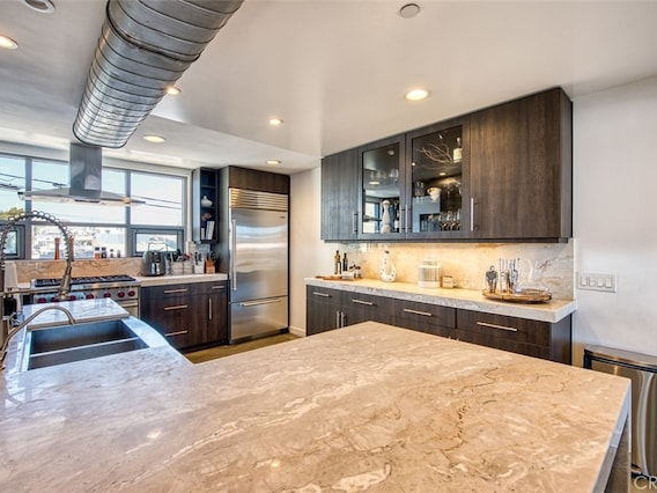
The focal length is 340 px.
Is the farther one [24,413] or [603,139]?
[603,139]

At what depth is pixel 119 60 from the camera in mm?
1513

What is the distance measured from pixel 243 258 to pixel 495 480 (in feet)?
13.5

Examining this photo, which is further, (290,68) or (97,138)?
(97,138)

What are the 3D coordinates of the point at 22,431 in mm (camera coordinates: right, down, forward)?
(-656, 395, 742)

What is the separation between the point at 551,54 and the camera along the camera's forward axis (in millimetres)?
1785

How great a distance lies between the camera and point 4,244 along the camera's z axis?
1.17m

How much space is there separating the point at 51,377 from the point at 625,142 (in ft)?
10.2

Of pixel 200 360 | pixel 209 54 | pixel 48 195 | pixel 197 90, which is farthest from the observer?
pixel 200 360

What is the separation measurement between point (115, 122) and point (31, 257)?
8.19 ft

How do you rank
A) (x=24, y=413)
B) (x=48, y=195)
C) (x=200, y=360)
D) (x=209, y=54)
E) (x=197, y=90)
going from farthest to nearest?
1. (x=200, y=360)
2. (x=48, y=195)
3. (x=197, y=90)
4. (x=209, y=54)
5. (x=24, y=413)

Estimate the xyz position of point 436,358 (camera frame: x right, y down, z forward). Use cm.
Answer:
(39, 40, 122)

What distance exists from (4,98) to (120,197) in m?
1.24

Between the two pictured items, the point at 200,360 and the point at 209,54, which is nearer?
the point at 209,54

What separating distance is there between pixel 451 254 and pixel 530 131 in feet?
3.88

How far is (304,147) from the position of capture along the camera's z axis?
3490 millimetres

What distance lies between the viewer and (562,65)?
1.89 meters

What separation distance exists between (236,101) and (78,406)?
2051 mm

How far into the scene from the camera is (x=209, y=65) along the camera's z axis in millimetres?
1896

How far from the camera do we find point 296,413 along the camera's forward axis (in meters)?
0.82

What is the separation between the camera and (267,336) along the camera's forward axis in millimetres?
4744

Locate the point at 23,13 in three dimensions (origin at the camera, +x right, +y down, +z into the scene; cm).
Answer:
(-129, -99, 146)

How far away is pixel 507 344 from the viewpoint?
2162 millimetres
